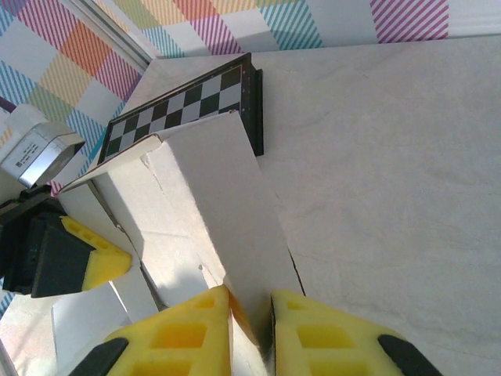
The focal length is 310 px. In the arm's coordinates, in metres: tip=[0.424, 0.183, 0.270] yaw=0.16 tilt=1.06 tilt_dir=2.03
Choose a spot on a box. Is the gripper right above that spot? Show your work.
Box: at (182, 199)
Spot straight below the gripper: (251, 305)
Error right in the image: about -0.005 m
Error up in the image: about 0.023 m
Image right, in the arm's axes = (cos(yaw), sin(yaw)) = (cos(0.16), sin(0.16)) = (0.987, 0.159)
Image up, in the arm's axes = (-sin(yaw), cos(yaw)) = (-0.159, 0.987)
Move = error right * image right + error up * image up = -0.005 * (0.987, 0.159) + 0.023 * (-0.159, 0.987) = (-0.009, 0.022) m
New position = tip + move = (0.424, 0.183) + (-0.009, 0.022) = (0.415, 0.205) m
Distance to move = sqrt((-0.009)^2 + 0.022^2) = 0.024 m
Lined up (within 0.02 m)? 0.024 >= 0.02, so no
